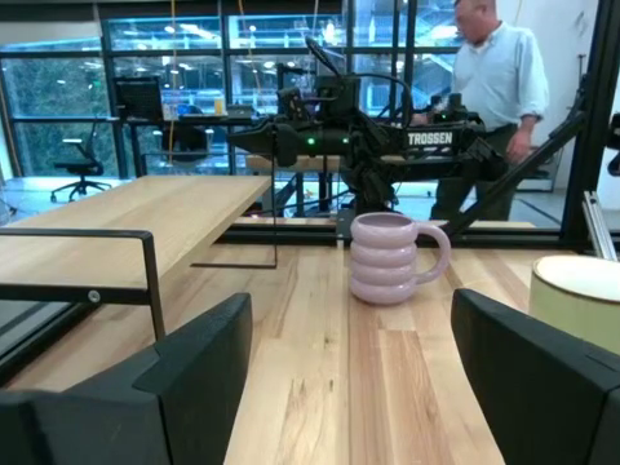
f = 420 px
- Is the cream mug at (598,304) left or right of the robot hand?
- right
- Which direction and how far sideways to align the fingertips with the purple mug at (392,256), in cm? A rough figure will do. Don't use digits.
- nine centimetres right
- Along the gripper's forward direction, how far do the fingertips have left to the purple mug at (392,256), in cm? A rough figure will do. Don't use digits.
- thirty-nine centimetres
